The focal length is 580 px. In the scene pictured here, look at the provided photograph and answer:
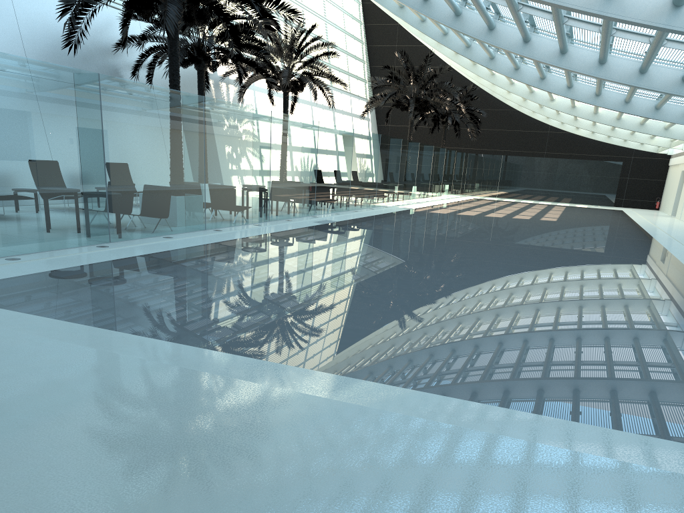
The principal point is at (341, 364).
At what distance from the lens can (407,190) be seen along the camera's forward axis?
1036 inches

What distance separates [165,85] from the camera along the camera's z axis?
2032cm

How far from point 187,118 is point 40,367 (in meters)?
8.58

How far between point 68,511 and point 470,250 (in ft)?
36.5

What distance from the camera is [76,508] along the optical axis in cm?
264

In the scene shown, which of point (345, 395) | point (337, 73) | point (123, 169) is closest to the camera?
point (345, 395)

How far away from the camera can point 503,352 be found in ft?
18.1

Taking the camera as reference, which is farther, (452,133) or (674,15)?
(452,133)

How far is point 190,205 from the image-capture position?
39.1ft

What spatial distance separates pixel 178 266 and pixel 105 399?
5.15 metres

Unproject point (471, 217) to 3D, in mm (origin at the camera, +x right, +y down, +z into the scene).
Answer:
(4762, -5433, 21457)

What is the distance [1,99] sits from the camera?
7753 millimetres

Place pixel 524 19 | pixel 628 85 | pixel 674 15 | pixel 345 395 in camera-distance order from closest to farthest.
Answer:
pixel 345 395 < pixel 674 15 < pixel 524 19 < pixel 628 85

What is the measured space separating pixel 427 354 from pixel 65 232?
6672mm

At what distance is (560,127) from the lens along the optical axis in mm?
36196

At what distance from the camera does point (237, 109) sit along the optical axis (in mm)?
12853

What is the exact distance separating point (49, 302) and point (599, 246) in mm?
13057

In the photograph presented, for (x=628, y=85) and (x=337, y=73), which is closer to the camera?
(x=628, y=85)

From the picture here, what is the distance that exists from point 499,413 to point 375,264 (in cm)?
626

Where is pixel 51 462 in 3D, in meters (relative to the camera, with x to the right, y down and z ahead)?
(-1.50, 0.50, 3.01)

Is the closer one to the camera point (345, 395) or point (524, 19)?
point (345, 395)

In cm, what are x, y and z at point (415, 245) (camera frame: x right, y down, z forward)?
(159, -260, 1269)

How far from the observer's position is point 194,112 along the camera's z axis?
1149 centimetres
